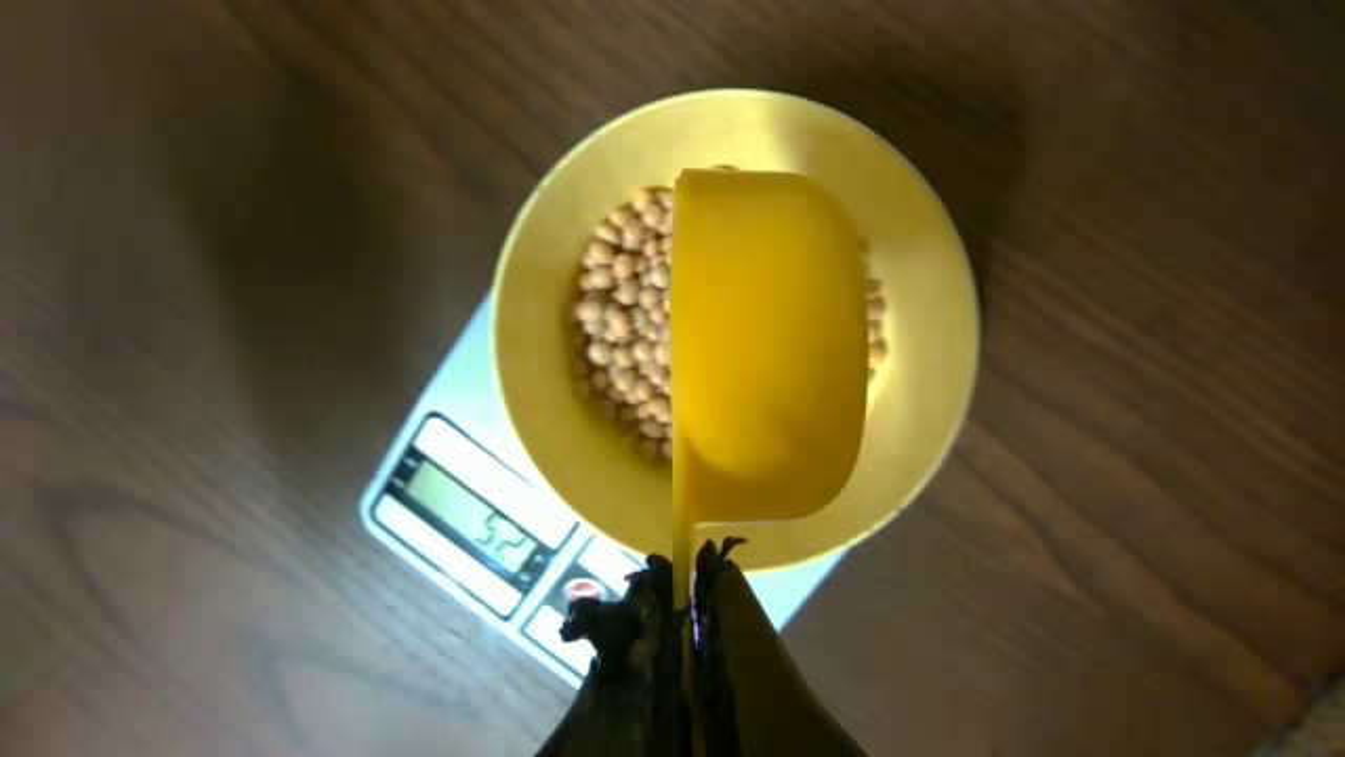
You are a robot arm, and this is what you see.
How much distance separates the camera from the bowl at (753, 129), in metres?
Approximately 0.166 m.
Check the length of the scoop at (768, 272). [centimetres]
Probably 5.5 cm.
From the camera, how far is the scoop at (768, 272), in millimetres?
Close to 101 mm.
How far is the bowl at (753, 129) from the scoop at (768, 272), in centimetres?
roughly 7.8 cm
